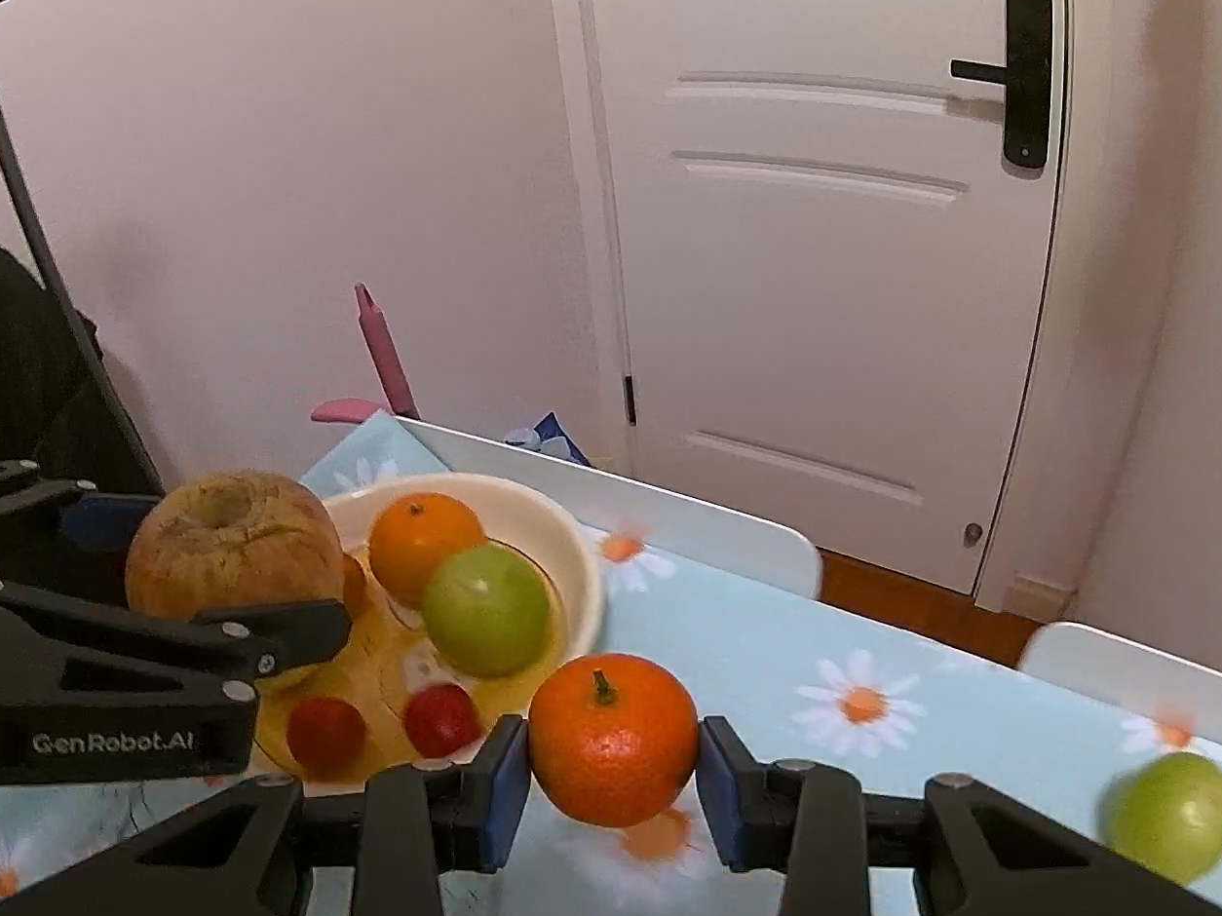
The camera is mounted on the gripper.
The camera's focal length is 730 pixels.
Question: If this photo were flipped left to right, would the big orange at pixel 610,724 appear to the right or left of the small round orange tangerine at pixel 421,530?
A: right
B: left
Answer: B

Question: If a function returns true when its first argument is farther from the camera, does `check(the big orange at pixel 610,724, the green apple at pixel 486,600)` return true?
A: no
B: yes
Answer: A

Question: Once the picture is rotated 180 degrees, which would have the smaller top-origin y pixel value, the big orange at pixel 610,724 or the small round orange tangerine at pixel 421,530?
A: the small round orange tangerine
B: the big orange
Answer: B

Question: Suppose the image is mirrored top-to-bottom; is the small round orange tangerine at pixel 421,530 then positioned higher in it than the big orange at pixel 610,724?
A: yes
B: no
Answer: B

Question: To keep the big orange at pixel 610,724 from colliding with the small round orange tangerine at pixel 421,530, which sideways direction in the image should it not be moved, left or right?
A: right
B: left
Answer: B

